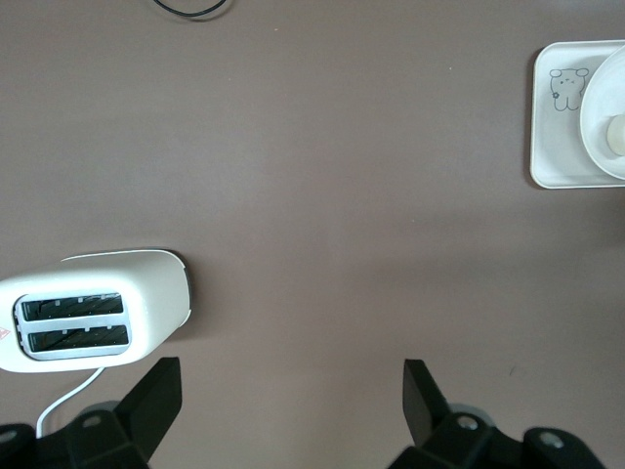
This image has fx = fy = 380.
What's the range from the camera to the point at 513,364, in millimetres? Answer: 642 millimetres
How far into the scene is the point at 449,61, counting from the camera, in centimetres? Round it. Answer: 58 centimetres
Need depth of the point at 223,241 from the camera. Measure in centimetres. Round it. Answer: 62 centimetres
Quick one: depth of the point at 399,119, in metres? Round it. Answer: 0.59 metres
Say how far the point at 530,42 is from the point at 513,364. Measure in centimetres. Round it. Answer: 52 centimetres
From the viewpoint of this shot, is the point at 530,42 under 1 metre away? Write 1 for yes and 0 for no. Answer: 1
